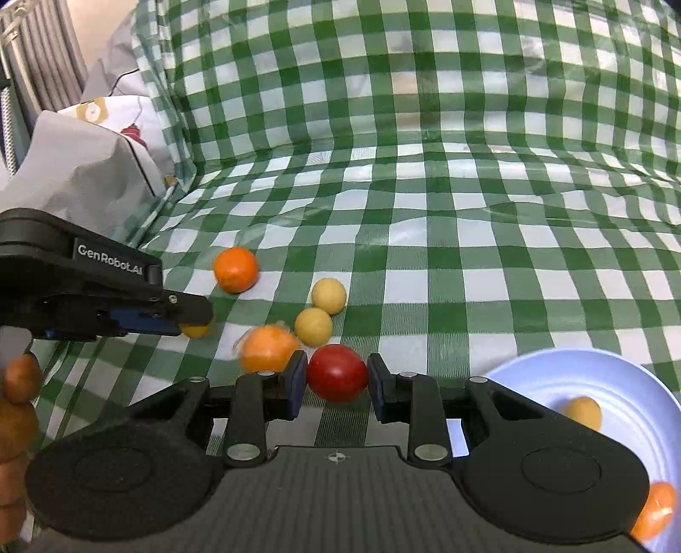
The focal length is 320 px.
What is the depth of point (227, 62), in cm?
36.5
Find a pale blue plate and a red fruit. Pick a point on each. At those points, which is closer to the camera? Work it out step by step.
Pale blue plate: pixel (553, 374), depth: about 15.2 cm
Red fruit: pixel (337, 372), depth: about 12.7 cm
Comparison: 12.7 < 15.2
Closer: red fruit
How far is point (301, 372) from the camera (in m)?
0.121
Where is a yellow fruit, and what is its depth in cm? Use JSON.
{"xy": [582, 413], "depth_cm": 12.5}
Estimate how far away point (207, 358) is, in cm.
22.8
